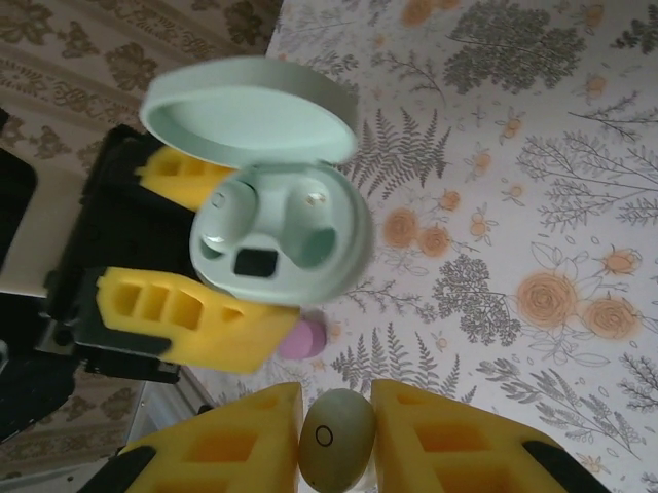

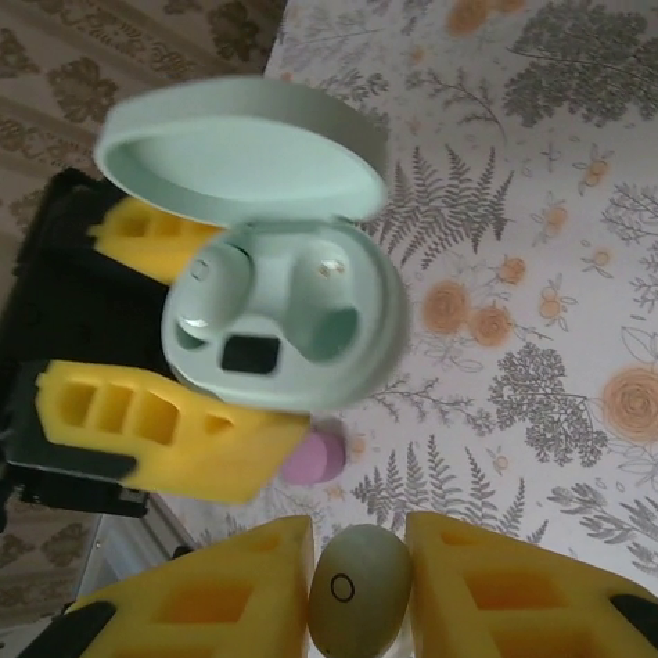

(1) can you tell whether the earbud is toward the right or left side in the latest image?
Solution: left
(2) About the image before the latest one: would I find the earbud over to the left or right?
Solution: left
